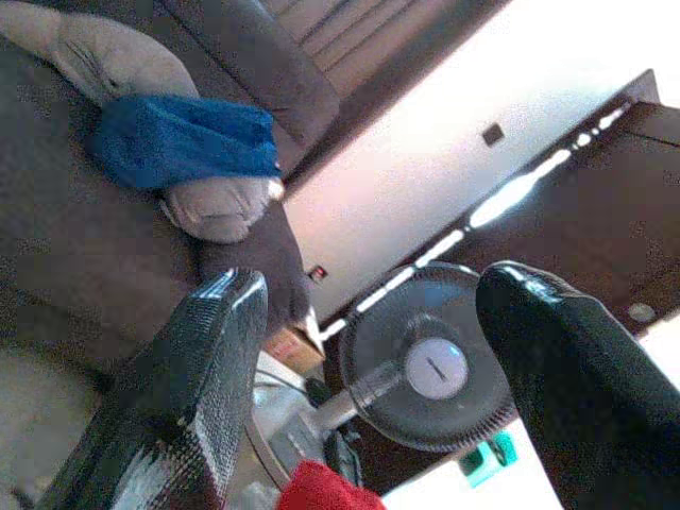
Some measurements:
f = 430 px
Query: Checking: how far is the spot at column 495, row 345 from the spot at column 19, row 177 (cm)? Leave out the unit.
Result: 81.5
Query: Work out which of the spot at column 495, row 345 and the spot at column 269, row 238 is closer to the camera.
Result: spot at column 495, row 345
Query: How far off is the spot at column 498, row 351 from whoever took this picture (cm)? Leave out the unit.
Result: 9.4
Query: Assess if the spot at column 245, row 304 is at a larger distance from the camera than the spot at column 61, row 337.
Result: No
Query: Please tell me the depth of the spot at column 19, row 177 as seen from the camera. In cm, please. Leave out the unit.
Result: 67.9
